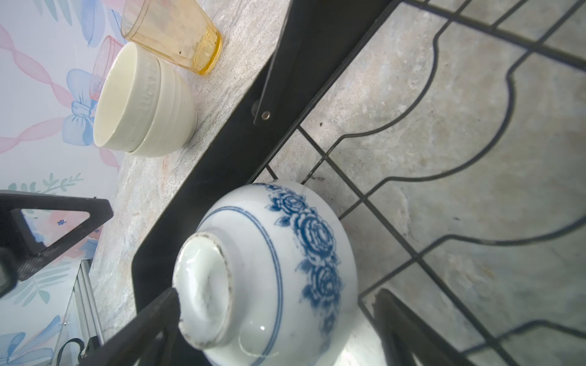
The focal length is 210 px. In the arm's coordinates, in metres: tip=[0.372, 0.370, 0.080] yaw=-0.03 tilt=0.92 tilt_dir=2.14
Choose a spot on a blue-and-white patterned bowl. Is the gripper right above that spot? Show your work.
Blue-and-white patterned bowl: pixel (265, 271)
Spot straight below the gripper: (274, 300)
Offset right in the picture ≈ 0.002 m
Offset up in the picture ≈ 0.013 m
Picture right, in the arm's axes = (cos(yaw), sin(yaw)) = (cos(-0.03), sin(-0.03)) = (1.000, -0.030)
Picture up, in the arm's axes = (-sin(yaw), cos(yaw)) = (0.030, 1.000)
Move = offset right × picture right + offset up × picture up = 0.002 × (1.000, -0.030) + 0.013 × (0.030, 1.000) = (0.002, 0.013) m
New position = tip + move = (0.372, 0.370) + (0.002, 0.013) = (0.374, 0.383) m
Length of the move = √(0.002² + 0.013²) = 0.013 m
Lined up (within 0.02 m)? 0.013 < 0.02, so yes
